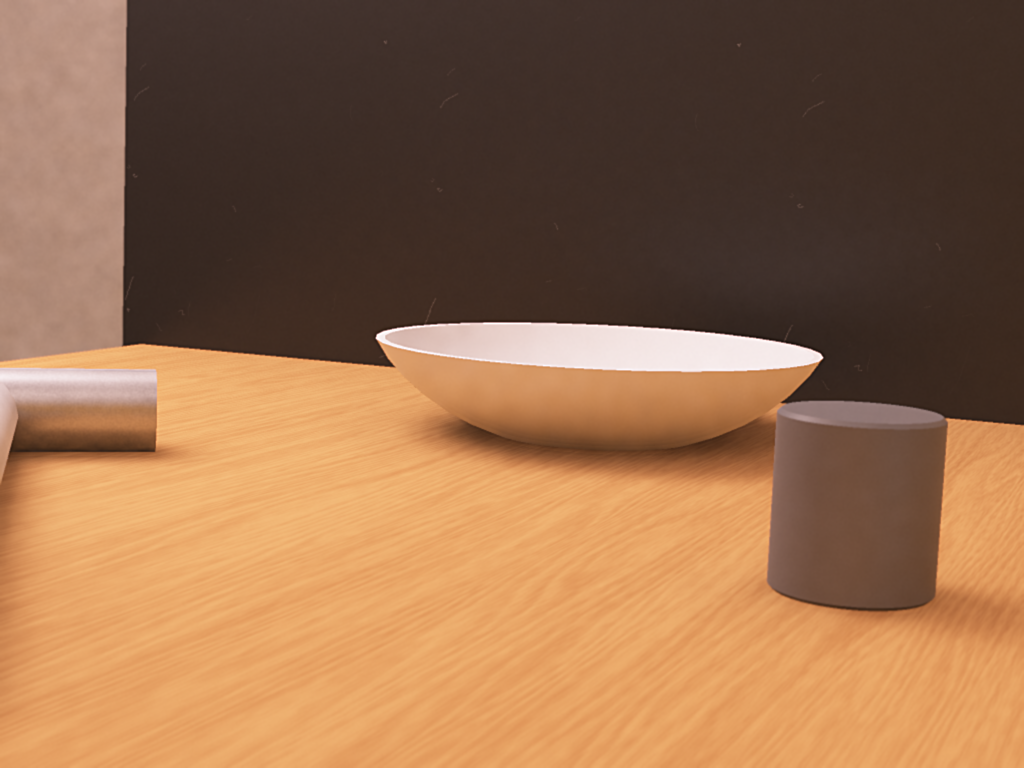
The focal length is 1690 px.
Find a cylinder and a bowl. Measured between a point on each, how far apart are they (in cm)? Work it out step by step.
Cylinder: pixel (856, 505), depth: about 37.9 cm
Bowl: pixel (597, 393), depth: about 55.3 cm
Offset in the image plane: about 5.5 cm
Depth offset = 55.3 - 37.9 = 17.4 cm
Total distance = sqrt(offset in the image plane^2 + depth offset^2) = sqrt(5.5^2 + 17.4^2) = 18.2 cm
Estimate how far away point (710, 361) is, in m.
0.681
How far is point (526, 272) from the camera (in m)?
0.784
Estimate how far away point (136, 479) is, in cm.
50.4
